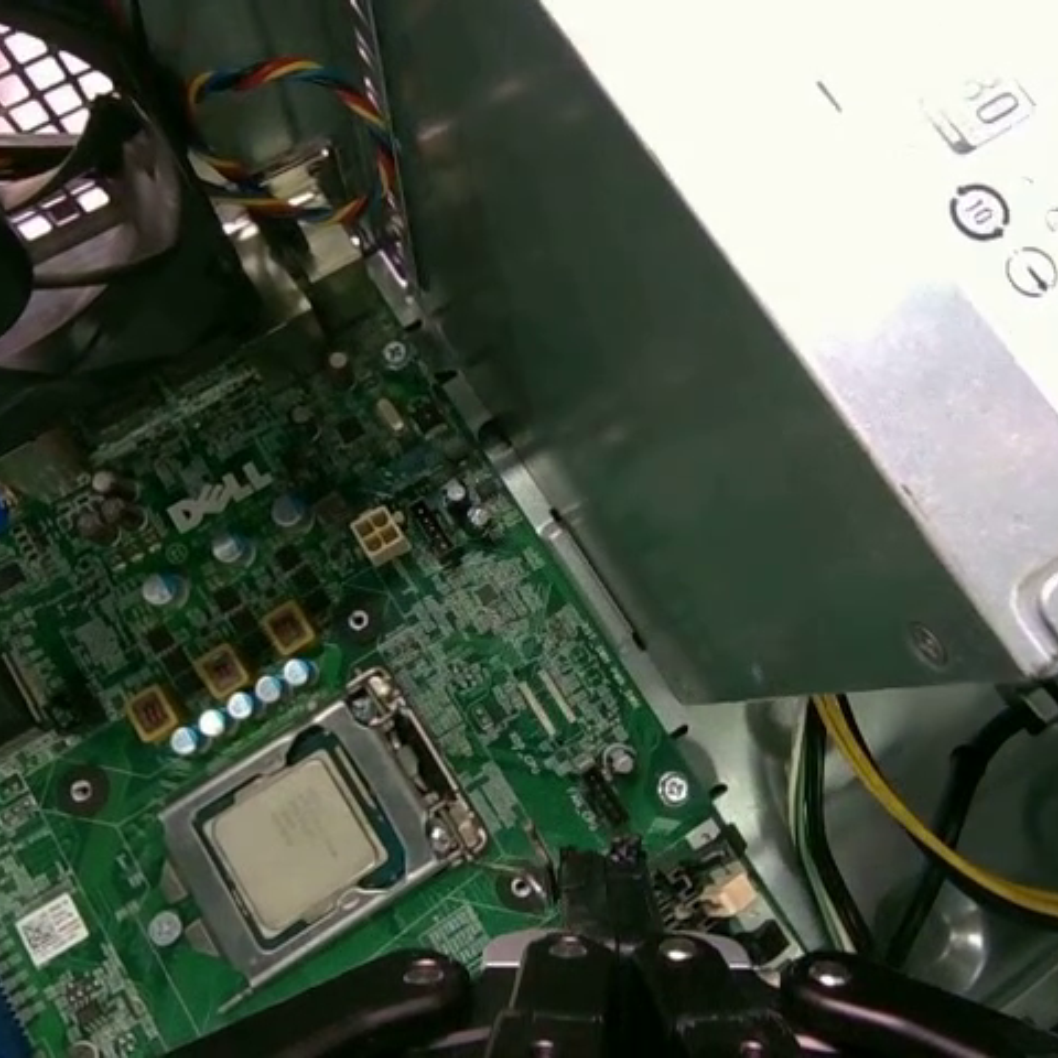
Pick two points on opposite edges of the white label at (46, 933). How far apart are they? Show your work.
Physical span: about 1.3 cm
Edges: (25, 946), (78, 914)
Span in the image = sqrt((78 - 25)^2 + (946 - 914)^2) = 62 px
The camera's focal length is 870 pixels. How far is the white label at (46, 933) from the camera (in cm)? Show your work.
Distance = focal length * physical span / span in the image = 870 * 1.3 / 62 = 18.2 cm
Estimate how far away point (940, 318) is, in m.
0.09
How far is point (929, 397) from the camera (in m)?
0.09
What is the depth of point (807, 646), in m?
0.13
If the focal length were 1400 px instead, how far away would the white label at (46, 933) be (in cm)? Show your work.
Distance = focal length * physical span / span in the image = 1400 * 1.3 / 62 = 29.4 cm
